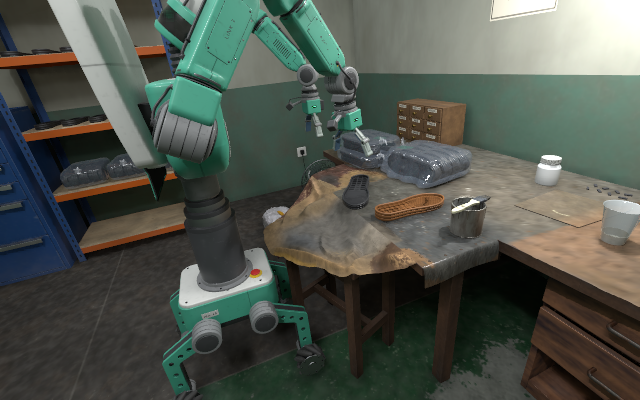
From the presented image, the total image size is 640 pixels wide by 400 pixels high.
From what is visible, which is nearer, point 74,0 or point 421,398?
point 74,0

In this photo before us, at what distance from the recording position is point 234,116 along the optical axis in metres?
2.425

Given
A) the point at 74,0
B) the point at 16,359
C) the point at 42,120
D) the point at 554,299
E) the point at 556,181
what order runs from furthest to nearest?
the point at 42,120 → the point at 16,359 → the point at 556,181 → the point at 554,299 → the point at 74,0

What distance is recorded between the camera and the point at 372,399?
3.397 feet

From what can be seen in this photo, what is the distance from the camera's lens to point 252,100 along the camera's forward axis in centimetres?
243.3

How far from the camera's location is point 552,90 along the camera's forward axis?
1.246 m

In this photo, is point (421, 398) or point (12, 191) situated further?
point (12, 191)

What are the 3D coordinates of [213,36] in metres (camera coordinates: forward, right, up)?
(0.573, -0.201, 0.309)

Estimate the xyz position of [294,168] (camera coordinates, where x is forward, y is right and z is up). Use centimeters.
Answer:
(278.3, -23.4, 28.9)

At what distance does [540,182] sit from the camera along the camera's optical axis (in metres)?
1.134

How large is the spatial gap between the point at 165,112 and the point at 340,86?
0.443 meters

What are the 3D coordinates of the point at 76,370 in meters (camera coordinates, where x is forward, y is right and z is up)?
(1.251, -1.006, -0.704)

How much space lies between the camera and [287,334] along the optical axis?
1316 millimetres

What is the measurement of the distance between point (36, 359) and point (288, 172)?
1977 mm

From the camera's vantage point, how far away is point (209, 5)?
57.8 centimetres

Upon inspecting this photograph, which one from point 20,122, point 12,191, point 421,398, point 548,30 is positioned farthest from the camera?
point 20,122

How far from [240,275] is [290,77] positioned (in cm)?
191.2

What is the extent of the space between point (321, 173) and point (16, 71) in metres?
2.020

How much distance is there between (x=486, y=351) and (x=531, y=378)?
168 mm

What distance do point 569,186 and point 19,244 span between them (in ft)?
9.076

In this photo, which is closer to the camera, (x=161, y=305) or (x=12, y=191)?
(x=161, y=305)

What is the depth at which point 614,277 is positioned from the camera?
2.245 feet

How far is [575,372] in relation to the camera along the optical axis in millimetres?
820
